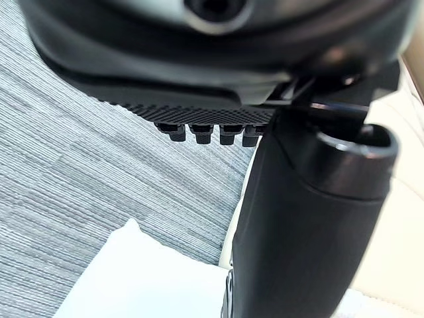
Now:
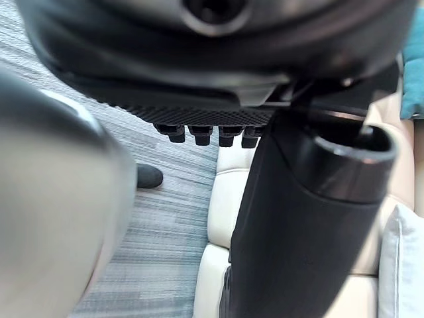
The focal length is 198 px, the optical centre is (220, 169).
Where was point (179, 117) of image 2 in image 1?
on the gripper
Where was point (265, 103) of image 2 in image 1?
on the gripper
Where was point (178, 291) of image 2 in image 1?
out of view
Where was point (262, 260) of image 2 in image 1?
on the gripper
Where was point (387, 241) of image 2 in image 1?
out of view
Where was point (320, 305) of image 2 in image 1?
on the gripper
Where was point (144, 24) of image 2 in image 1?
on the gripper
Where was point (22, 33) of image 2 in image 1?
[3, 43]
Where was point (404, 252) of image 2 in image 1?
out of view
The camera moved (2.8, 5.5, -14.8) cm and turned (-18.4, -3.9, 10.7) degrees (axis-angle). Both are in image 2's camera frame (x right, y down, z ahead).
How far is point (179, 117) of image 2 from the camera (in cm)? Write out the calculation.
Match in image 1: it moves with the camera, so can't triangulate
Estimated depth ≈ 7.7 cm
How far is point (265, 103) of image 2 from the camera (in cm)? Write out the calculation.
Match in image 1: it moves with the camera, so can't triangulate
Estimated depth ≈ 5.6 cm
